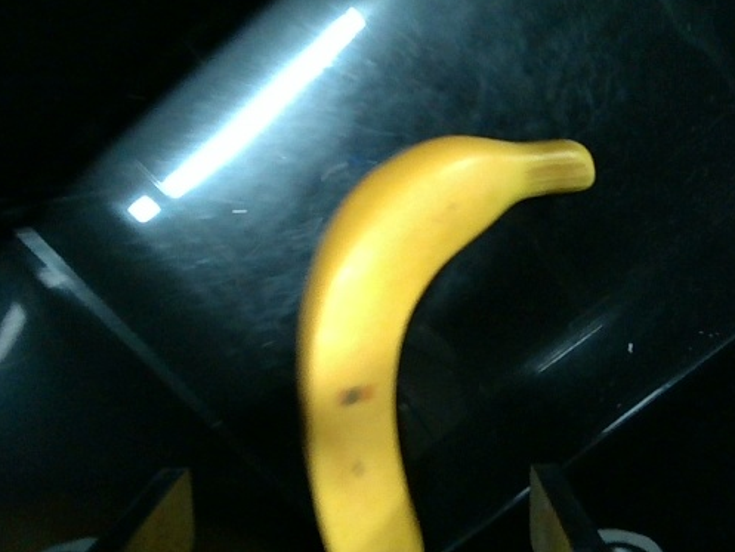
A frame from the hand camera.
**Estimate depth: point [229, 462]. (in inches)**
around 8.8 in

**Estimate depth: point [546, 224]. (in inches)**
around 8.3 in

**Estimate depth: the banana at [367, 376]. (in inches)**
around 7.4 in

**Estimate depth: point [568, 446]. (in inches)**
around 9.1 in

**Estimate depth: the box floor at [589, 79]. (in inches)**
around 7.8 in

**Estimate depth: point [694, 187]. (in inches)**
around 8.1 in

